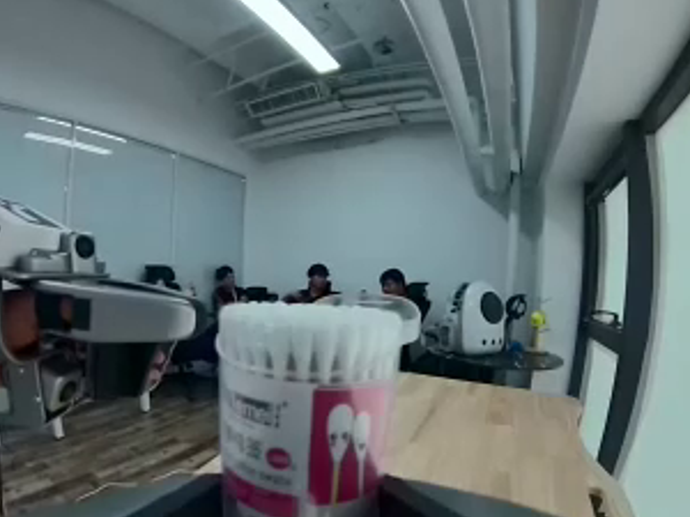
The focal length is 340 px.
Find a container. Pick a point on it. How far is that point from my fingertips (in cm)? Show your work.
Where the fingertips would meet: pixel (283, 471), depth ~ 10.7 cm
Container: pixel (307, 423), depth ~ 7.4 cm
Forward = object depth - fingertip depth = 7.4 - 10.7 = -3.3 cm
Right of the fingertips ~ 0.7 cm
Down from the fingertips ~ -2.8 cm
Straight-line distance = sqrt(forward**2 + right**2 + down**2) = sqrt((-3.3)**2 + 0.7**2 + (-2.8)**2) = 4.4 cm
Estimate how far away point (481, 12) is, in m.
0.848
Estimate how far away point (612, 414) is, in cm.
111.9
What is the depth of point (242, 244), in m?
4.471
